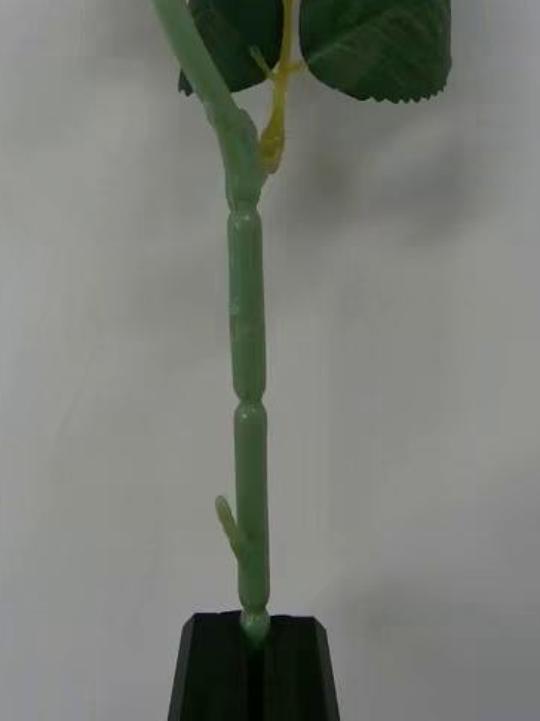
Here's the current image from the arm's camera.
(1) Of the stem near (248,355) and the point at (281,647), is the latter farther from the camera? (yes/no)
Solution: No.
(2) Next, the distance between the point at (301,205) and the stem near (248,355). Roughly is fine.
Solution: The segment joining the point at (301,205) and the stem near (248,355) has a length of 43mm.
(3) Give the depth of the point at (125,106) relative to the camera. Roughly is fine.
Solution: The point at (125,106) sits 155mm from the camera.
(4) Please report the distance between the lens and the point at (301,205). Roughly is fine.
Solution: The point at (301,205) has a depth from the camera of 155mm.
(5) distance from camera to the point at (147,714)? Roughly is fine.
Solution: From where the picture was taken, the point at (147,714) is about 159mm away.
(6) camera to the point at (519,244) distance pls
Roughly is fine.
Solution: From the lens, the point at (519,244) is about 154mm away.
